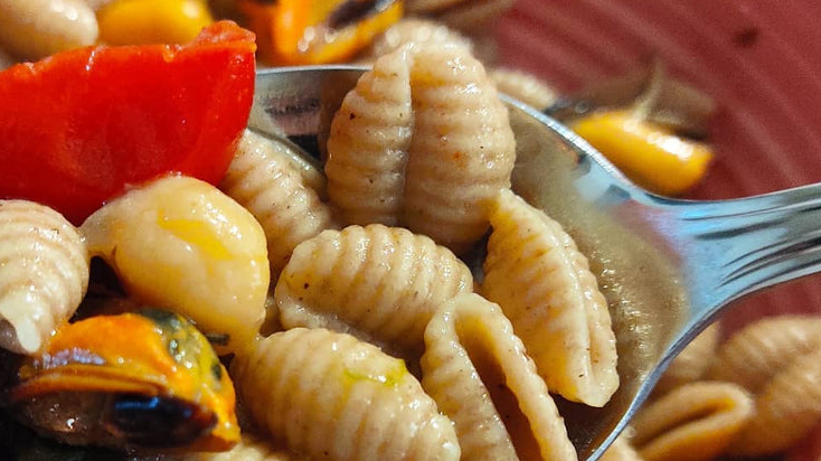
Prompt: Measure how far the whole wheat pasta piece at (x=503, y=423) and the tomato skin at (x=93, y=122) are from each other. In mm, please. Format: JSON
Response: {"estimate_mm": 41}

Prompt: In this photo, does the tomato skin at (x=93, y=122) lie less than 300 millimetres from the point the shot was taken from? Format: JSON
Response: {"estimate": true}

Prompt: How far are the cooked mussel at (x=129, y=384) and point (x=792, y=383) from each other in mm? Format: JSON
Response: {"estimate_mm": 80}

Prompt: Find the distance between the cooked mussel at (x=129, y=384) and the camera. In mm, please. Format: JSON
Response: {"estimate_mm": 114}

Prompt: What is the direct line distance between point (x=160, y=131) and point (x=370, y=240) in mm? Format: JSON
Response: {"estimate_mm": 19}

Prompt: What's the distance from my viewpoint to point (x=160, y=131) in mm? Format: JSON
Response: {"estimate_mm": 128}

